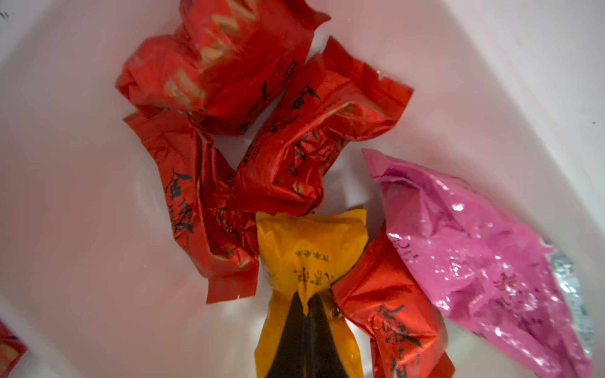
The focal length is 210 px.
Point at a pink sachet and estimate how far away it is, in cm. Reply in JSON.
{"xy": [498, 280], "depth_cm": 10.7}
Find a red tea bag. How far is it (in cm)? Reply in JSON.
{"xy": [213, 230], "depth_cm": 10.1}
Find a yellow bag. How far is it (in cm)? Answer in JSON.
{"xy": [312, 247], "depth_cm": 9.0}
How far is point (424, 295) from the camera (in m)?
0.11
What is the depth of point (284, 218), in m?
0.10
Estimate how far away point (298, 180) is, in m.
0.10
